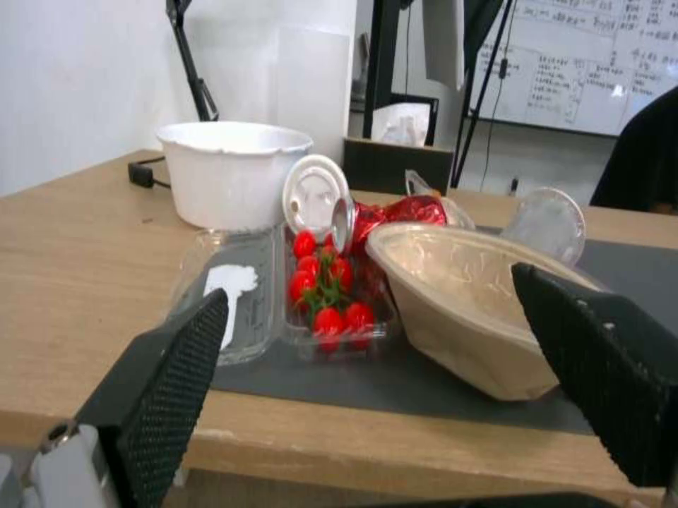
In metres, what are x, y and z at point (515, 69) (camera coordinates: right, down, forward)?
(1.220, -0.993, 2.384)

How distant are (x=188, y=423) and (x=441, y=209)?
36.0 centimetres

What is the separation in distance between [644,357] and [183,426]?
10.7cm

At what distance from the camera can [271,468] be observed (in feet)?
0.731

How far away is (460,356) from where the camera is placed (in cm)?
25.7

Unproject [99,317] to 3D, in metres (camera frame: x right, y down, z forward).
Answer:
(-0.214, 0.039, 0.304)

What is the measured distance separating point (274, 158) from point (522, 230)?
0.325 metres

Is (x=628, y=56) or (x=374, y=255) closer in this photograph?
(x=374, y=255)

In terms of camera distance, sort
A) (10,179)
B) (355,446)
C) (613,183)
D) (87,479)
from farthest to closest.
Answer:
(613,183) > (10,179) > (355,446) > (87,479)

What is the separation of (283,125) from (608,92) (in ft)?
8.913

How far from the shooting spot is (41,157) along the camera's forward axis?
2.709 feet

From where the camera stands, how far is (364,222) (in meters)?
0.366

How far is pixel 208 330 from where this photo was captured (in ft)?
0.334

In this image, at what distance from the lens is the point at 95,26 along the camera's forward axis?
0.736m

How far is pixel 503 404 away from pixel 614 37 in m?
2.971

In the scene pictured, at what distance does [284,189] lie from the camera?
1.505 ft

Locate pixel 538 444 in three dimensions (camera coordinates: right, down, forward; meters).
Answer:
(0.139, 0.097, 0.240)

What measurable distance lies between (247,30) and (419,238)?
592 mm

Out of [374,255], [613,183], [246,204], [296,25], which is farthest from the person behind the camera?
[613,183]

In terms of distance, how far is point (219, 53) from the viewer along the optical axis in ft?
2.438

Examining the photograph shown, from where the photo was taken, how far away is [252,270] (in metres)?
0.374

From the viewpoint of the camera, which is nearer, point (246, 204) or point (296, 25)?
point (246, 204)
